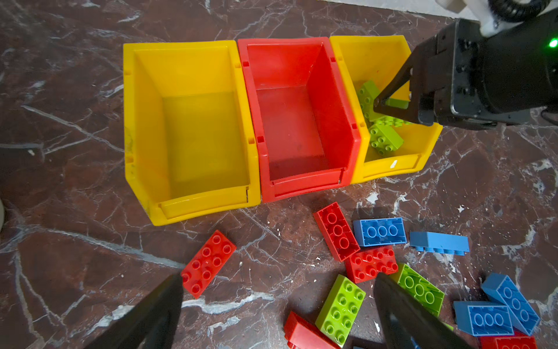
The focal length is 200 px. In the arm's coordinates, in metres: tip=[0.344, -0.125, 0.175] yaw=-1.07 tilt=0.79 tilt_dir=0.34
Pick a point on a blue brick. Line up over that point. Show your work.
Blue brick: pixel (498, 286)
Where the gripper would land: (255, 259)
Offset right in the picture ≈ 0.333 m
Offset up in the picture ≈ -0.039 m
Picture right, in the arm's axes = (cos(yaw), sin(yaw)) = (cos(-1.07), sin(-1.07)) = (0.480, -0.877)
Picture up, in the arm's axes = (-sin(yaw), cos(yaw)) = (0.877, 0.480)
Move = offset right · picture right + offset up · picture up = 0.333 · (0.480, -0.877) + (-0.039) · (0.877, 0.480) = (0.126, -0.311) m
Goal = tip + move = (0.344, -0.125) + (0.126, -0.311) = (0.470, -0.436) m
Distance to move = √(0.126² + (-0.311)²) = 0.336 m
Lined up to begin with (within 0.02 m)? 0.336 ≥ 0.02, so no
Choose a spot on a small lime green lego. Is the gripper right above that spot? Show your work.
Small lime green lego: pixel (386, 141)
Where the gripper would land: (255, 259)
Offset right in the picture ≈ 0.189 m
Offset up in the picture ≈ 0.152 m
Picture right, in the arm's axes = (cos(yaw), sin(yaw)) = (cos(-1.07), sin(-1.07)) = (0.480, -0.877)
Picture up, in the arm's axes = (-sin(yaw), cos(yaw)) = (0.877, 0.480)
Move = offset right · picture right + offset up · picture up = 0.189 · (0.480, -0.877) + 0.152 · (0.877, 0.480) = (0.224, -0.093) m
Goal = tip + move = (0.344, -0.125) + (0.224, -0.093) = (0.568, -0.218) m
Distance to move = √(0.224² + (-0.093)²) = 0.243 m
Lined up (within 0.02 m)? 0.243 ≥ 0.02, so no
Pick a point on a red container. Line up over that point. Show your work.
Red container: pixel (303, 119)
Where the gripper would land: (255, 259)
Offset right in the picture ≈ 0.069 m
Offset up in the picture ≈ 0.190 m
Picture right, in the arm's axes = (cos(yaw), sin(yaw)) = (cos(-1.07), sin(-1.07)) = (0.480, -0.877)
Picture up, in the arm's axes = (-sin(yaw), cos(yaw)) = (0.877, 0.480)
Move = offset right · picture right + offset up · picture up = 0.069 · (0.480, -0.877) + 0.190 · (0.877, 0.480) = (0.200, 0.031) m
Goal = tip + move = (0.344, -0.125) + (0.200, 0.031) = (0.544, -0.094) m
Distance to move = √(0.200² + 0.031²) = 0.202 m
Lined up to begin with (within 0.02 m)? 0.202 ≥ 0.02, so no
